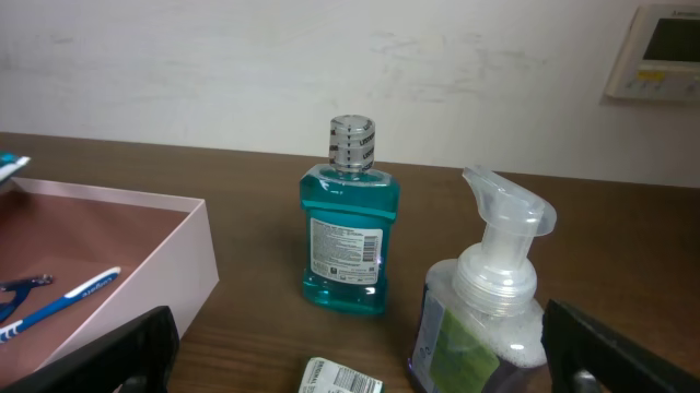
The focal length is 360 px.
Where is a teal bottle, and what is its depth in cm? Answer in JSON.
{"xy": [348, 192], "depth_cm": 25.7}
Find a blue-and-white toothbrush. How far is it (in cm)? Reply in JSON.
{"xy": [103, 278], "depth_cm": 33.4}
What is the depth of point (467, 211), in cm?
49.5
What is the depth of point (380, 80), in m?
0.562
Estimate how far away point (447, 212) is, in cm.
48.9
